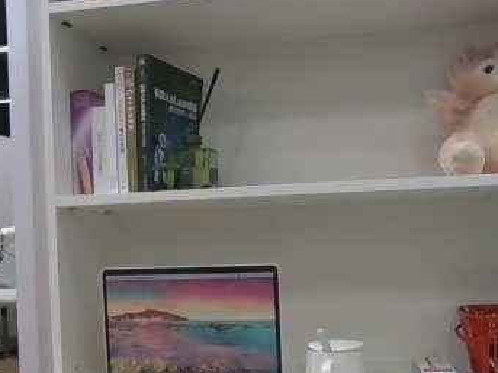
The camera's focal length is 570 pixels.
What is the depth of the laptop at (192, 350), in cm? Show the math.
True size ≈ 29.6 cm
Edge pixels: (106, 352), (279, 348)
Size in pixels = √((279 − 106)² + (352 − 348)²) = 173 px
Distance from the camera = focal length × true size / size in pixels = 570 × 29.6 / 173 = 97.5 cm
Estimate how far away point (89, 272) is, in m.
1.124
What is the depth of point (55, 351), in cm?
102.6
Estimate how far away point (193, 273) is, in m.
0.918
